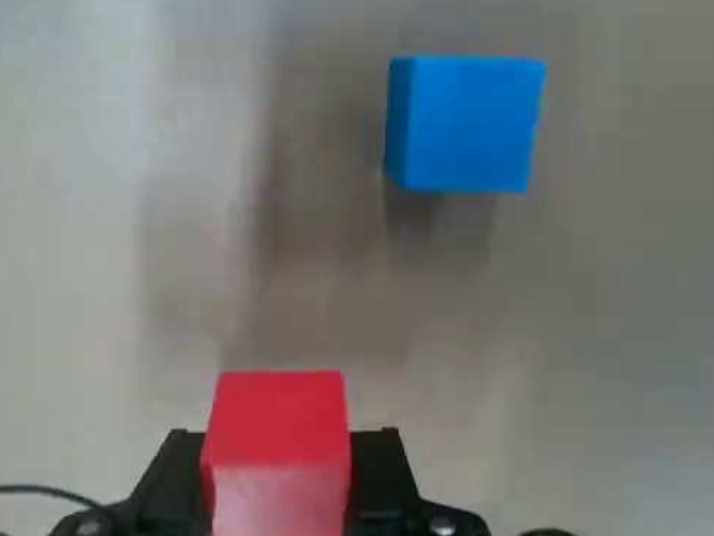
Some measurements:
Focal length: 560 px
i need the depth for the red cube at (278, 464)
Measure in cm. 11.7
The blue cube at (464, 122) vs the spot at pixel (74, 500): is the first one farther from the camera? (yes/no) No
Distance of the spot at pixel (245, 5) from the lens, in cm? 16.9
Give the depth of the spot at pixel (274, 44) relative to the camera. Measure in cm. 17.4
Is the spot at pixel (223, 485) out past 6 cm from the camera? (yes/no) Yes
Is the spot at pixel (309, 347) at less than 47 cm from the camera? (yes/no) Yes
